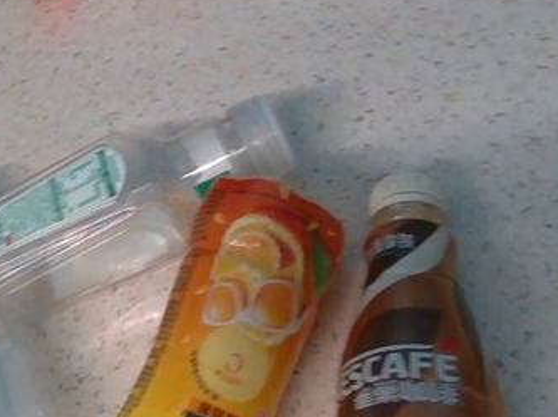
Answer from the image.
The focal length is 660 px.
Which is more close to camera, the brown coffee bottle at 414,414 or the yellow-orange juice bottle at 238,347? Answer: the brown coffee bottle
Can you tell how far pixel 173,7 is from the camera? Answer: 43.4 cm
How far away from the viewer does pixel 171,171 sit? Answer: 30.4 cm
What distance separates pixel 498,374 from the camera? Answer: 26.6 cm
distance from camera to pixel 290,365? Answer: 25.8 cm
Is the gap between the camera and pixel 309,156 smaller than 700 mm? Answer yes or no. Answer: yes
